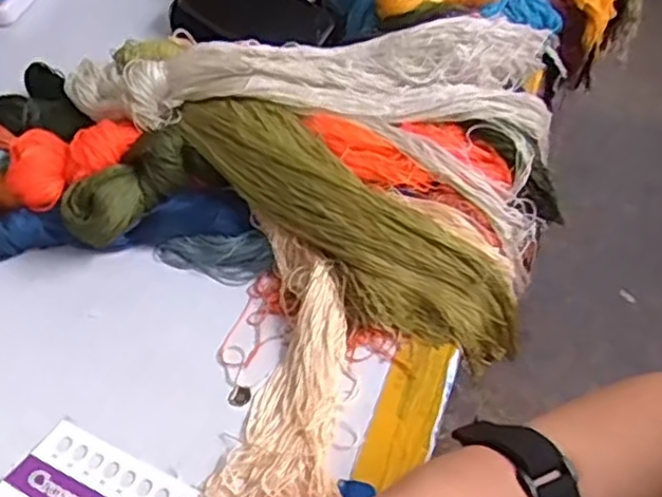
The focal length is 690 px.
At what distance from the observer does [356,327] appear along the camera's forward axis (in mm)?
513

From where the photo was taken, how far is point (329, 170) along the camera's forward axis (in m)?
0.544

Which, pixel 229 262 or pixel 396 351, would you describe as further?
pixel 229 262

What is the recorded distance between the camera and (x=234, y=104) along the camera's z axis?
570mm

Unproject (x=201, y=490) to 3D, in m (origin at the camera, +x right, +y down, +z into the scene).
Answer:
(-0.084, 0.156, 0.436)

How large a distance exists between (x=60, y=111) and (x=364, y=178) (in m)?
0.276

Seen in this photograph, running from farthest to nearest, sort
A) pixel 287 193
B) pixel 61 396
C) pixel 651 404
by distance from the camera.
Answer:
pixel 287 193
pixel 61 396
pixel 651 404

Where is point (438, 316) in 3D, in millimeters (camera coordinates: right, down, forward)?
(79, 50, 512)

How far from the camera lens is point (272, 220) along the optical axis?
547mm

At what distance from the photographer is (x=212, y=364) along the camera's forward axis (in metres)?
0.503

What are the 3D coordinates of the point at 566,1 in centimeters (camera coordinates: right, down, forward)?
(25.5, -26.7, 77.7)

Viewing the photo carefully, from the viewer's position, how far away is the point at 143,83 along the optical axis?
56.2 cm

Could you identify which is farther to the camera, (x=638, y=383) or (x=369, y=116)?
(x=369, y=116)

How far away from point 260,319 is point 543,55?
41.8 centimetres

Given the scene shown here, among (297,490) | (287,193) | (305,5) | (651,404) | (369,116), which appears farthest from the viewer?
(305,5)

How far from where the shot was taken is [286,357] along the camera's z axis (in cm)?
49.9

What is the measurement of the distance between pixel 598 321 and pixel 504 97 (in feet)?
2.682

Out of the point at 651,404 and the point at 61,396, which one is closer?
the point at 651,404

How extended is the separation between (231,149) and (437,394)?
247 mm

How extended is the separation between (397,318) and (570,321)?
2.950 feet

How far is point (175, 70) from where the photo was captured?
563mm

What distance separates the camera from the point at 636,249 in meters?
1.488

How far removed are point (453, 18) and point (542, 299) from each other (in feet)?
2.514
